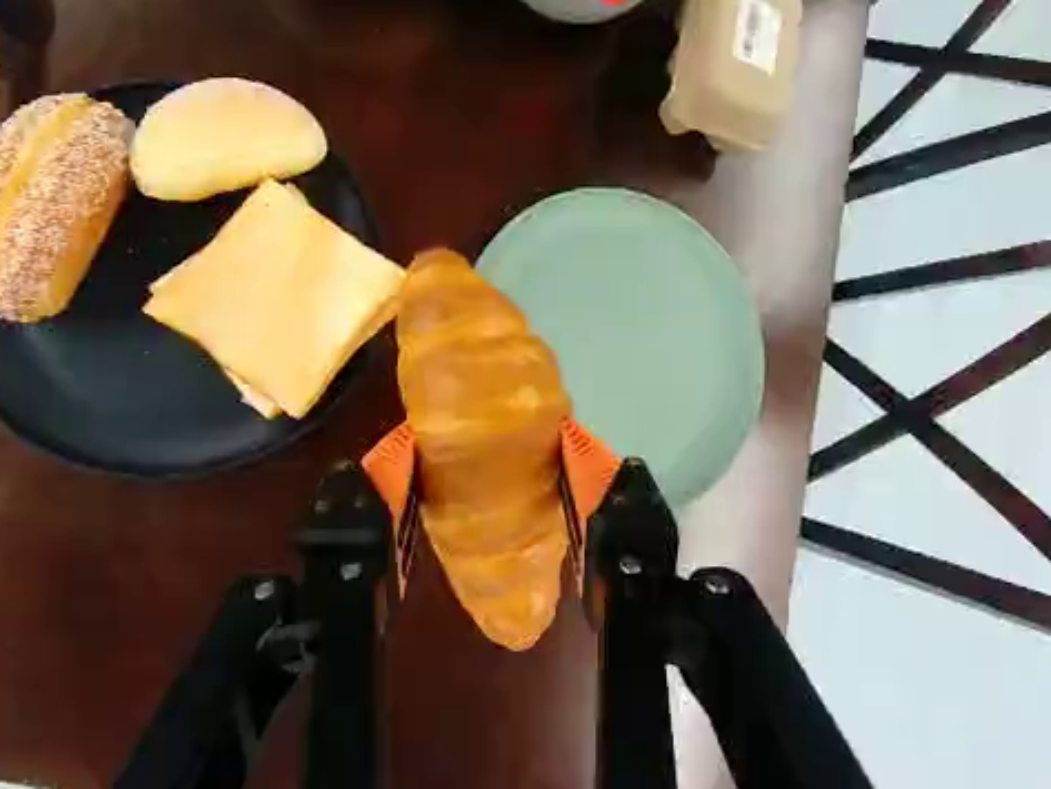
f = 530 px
The distance of the tan carton from the bare green plate at (658, 325) is about 21.2 centimetres.
Depth comparison of the round bun at (227, 138) and the croissant: the farther is the round bun.
At full length, the round bun at (227, 138) measures close to 10.5 centimetres.
A string stretched from the croissant to the sugared bun at (36, 207) would measure 28.1 centimetres.
The direct distance between the black plate at (92, 414) and the round bun at (227, 138) works out to 18.5 centimetres.
